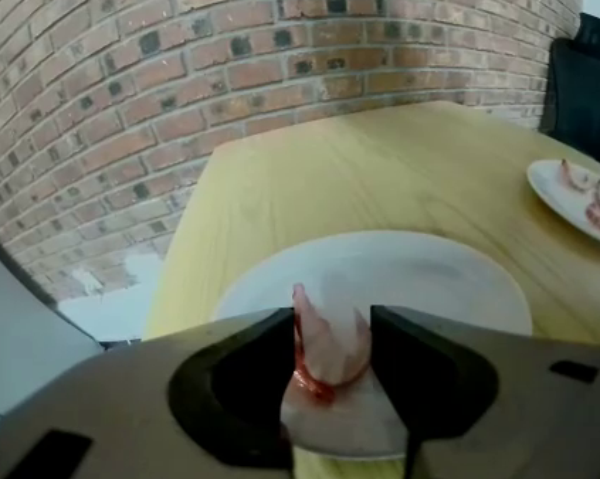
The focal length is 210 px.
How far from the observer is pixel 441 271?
11.8 centimetres

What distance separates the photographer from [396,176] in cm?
21.4

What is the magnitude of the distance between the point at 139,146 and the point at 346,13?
53.4cm

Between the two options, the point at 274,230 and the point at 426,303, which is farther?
the point at 274,230

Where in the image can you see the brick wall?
[230,9]

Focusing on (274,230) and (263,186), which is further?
(263,186)

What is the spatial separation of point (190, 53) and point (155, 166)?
263 mm

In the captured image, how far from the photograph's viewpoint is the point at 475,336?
5.4 centimetres

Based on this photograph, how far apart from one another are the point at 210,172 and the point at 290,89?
24.4 cm

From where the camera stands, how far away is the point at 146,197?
49.1 centimetres

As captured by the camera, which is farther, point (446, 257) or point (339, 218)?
point (339, 218)

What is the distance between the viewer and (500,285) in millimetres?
93

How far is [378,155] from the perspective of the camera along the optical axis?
0.258 metres

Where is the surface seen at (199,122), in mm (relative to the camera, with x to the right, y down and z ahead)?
(-223, -240, 399)

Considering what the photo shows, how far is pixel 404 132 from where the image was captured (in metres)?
0.299

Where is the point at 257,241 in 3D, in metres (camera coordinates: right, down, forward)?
(-0.038, 0.002, 0.191)

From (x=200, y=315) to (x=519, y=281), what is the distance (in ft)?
0.731

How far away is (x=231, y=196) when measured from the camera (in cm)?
25.8
